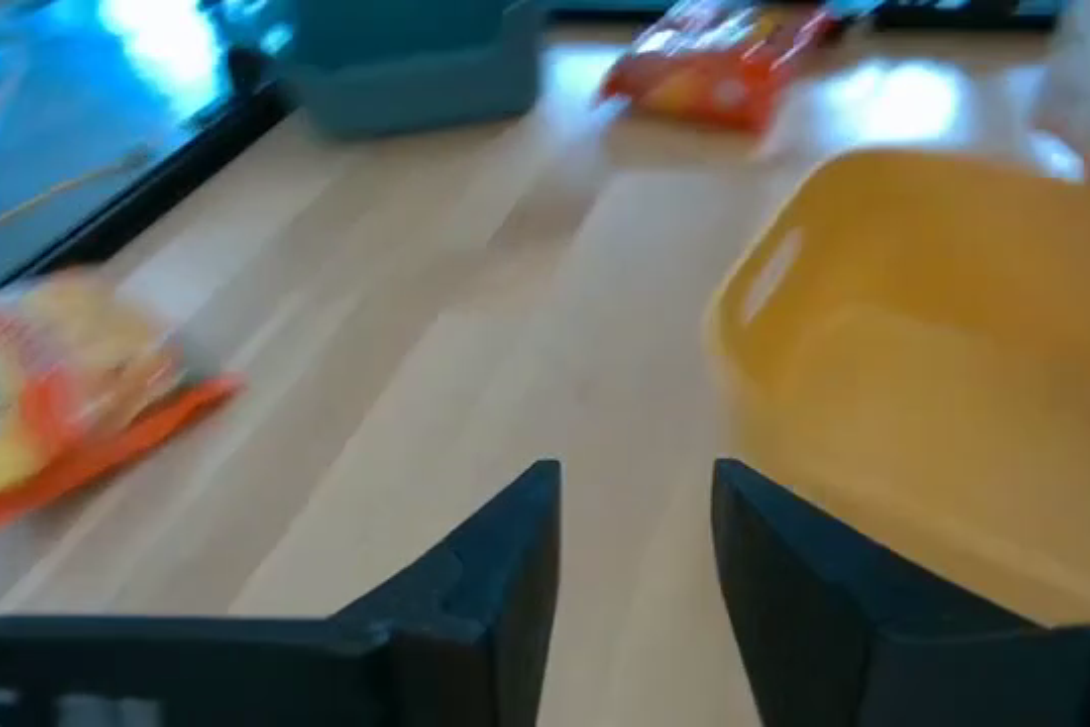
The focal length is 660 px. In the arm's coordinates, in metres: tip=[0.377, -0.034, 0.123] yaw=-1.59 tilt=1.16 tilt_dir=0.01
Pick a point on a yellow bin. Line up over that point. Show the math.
Yellow bin: at (971, 384)
Where the gripper would land: below the image
Gap right in the image: about 0.146 m
Gap up in the image: about 0.124 m
Image right, in the arm's axes = (cos(yaw), sin(yaw)) = (cos(-1.59), sin(-1.59)) = (-0.019, -1.000)
Image up, in the arm's axes = (-sin(yaw), cos(yaw)) = (1.000, -0.019)
Move = gap right * image right + gap up * image up = 0.146 * (-0.019, -1.000) + 0.124 * (1.000, -0.019) = (0.121, -0.148) m
Goal = tip + move = (0.377, -0.034) + (0.121, -0.148) = (0.498, -0.182) m
Length of the move = sqrt(0.121^2 + (-0.148)^2) = 0.191 m
Lined up already (within 0.02 m)? 0.191 >= 0.02, so no
